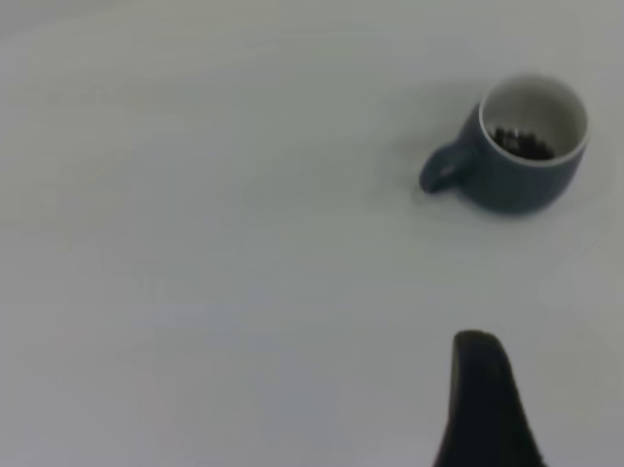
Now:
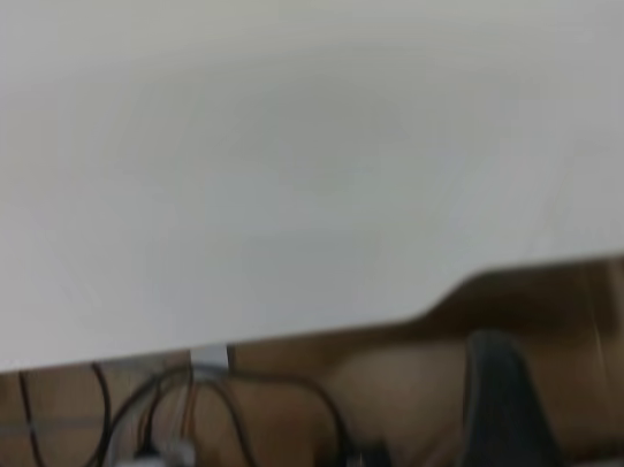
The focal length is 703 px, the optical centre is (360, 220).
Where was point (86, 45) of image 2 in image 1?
[112, 315]
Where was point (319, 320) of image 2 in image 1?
out of view
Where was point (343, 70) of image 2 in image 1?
[343, 350]
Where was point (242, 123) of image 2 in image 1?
[246, 397]
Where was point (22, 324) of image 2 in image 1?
out of view
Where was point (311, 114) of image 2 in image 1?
[310, 391]
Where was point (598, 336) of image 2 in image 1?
out of view
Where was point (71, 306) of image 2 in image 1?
out of view
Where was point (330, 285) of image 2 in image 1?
out of view
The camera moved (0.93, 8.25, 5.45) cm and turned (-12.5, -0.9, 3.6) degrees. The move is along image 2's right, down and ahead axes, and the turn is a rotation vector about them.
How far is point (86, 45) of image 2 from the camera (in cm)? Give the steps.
In image 1: (112, 315)
Lens distortion: small
With the camera's turn undone = (112, 315) rotated by (12.5, 0.9, -3.6) degrees = (128, 176)
Parallax in y = 176 − 45 = 131 px
Pixels from centre = 176 − 220 = -44 px
Depth = (focal length × move down − pixels from centre × move ahead) ÷ parallax = (703 × 8.25 − (-44) × 5.45) ÷ 131 = (5799.75 − (-239.8)) ÷ 131 = 6039.55 ÷ 131 = 46.1 cm
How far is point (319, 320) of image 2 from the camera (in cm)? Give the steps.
In image 1: out of view, so can't triangulate
Estimated depth ≈ 44.2 cm
